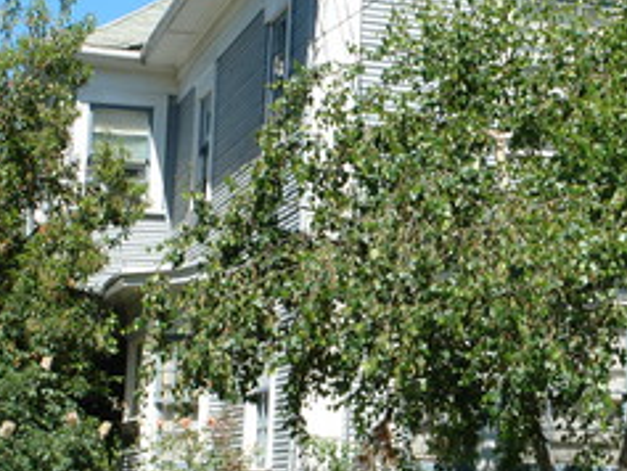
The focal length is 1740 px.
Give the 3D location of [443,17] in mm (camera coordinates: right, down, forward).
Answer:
(961, -1623, 12962)

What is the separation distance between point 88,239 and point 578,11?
9.11m

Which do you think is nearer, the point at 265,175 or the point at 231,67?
the point at 265,175

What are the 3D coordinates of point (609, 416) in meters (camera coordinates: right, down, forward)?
(1.91, 1.18, 11.15)

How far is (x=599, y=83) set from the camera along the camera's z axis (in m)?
12.1

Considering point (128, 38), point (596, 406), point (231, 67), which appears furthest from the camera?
point (128, 38)

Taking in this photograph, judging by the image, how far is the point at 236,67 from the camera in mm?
20398

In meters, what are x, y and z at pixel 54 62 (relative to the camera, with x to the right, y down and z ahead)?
(-3.03, -2.04, 21.13)

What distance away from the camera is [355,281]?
11680 mm

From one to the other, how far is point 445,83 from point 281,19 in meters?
5.82

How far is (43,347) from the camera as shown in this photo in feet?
64.7

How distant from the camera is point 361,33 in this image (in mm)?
16428

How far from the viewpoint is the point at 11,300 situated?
19876 millimetres

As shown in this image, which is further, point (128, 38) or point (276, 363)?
point (128, 38)

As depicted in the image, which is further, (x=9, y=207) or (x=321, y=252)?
(x=9, y=207)

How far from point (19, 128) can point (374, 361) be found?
35.2 ft

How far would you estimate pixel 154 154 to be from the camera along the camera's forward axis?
23.8 meters

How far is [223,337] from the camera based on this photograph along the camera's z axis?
1259 centimetres

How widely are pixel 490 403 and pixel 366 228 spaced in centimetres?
153

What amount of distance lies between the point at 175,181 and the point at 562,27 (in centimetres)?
1137

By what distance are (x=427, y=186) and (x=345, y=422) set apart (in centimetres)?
475

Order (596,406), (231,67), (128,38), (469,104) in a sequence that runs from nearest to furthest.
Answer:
1. (596,406)
2. (469,104)
3. (231,67)
4. (128,38)

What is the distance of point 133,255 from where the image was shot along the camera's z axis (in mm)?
23467
